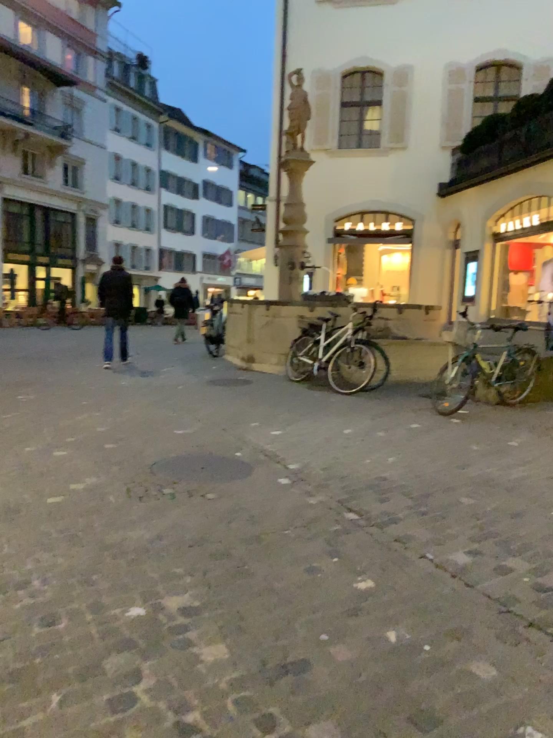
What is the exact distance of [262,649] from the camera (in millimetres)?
2207

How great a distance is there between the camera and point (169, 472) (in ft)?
14.1

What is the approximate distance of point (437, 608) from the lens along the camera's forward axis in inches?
101

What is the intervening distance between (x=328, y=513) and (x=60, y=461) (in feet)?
6.59

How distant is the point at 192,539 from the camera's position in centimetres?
316

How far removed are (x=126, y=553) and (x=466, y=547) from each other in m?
1.74

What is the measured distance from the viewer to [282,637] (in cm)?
229

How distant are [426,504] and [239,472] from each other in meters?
1.33

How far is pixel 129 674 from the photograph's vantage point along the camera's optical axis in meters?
2.03

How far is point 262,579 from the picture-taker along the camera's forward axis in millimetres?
2756

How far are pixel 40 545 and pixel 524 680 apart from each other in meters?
2.21

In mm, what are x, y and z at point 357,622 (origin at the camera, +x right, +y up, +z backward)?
(326, -1041, -2426)

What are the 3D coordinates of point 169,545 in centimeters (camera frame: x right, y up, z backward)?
(-53, -93, -307)

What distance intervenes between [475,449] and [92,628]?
356 cm

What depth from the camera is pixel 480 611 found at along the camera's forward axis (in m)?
2.56

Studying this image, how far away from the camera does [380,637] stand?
2.33 metres

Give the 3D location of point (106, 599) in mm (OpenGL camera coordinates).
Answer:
(-692, -978, -2500)
